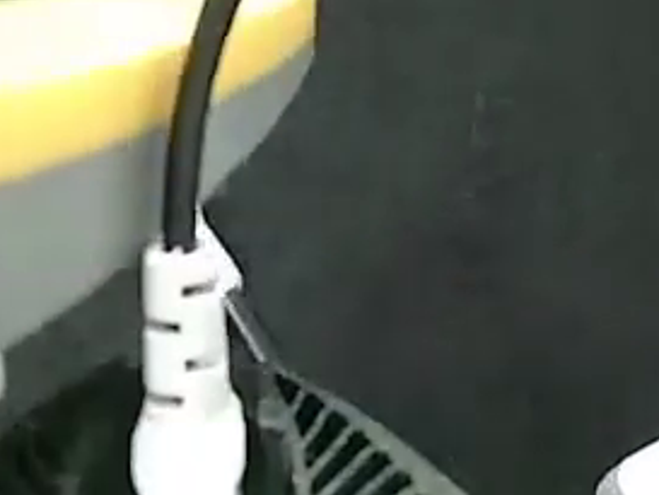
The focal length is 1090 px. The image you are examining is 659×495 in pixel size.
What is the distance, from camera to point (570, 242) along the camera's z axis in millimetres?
249

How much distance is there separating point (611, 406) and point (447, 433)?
1.36 inches

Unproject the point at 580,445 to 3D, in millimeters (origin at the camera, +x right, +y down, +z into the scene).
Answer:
(51, 40, 226)

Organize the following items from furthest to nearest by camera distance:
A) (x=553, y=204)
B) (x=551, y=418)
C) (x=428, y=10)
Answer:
(x=428, y=10)
(x=553, y=204)
(x=551, y=418)

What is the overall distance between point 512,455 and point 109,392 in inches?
4.85

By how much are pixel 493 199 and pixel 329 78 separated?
2.01 inches

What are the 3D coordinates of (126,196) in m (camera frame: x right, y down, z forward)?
(-0.019, -0.005, 0.104)

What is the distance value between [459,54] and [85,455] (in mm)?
187

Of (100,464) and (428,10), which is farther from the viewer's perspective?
(428,10)

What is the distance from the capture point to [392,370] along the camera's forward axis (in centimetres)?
23.4

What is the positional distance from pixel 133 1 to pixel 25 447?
1.83 inches

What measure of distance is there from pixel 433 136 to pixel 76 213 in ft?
0.56

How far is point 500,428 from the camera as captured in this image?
0.23 meters

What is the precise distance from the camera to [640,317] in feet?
0.79

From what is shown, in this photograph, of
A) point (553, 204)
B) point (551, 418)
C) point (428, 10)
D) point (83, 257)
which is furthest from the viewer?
point (428, 10)

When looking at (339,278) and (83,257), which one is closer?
(83,257)

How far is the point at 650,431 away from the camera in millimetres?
228

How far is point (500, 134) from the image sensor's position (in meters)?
0.26

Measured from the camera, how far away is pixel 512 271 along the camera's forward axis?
245mm

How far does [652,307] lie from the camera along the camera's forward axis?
0.791 feet

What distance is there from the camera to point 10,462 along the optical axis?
108 millimetres

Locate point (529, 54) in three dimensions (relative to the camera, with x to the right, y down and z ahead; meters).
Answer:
(0.049, -0.048, 0.274)
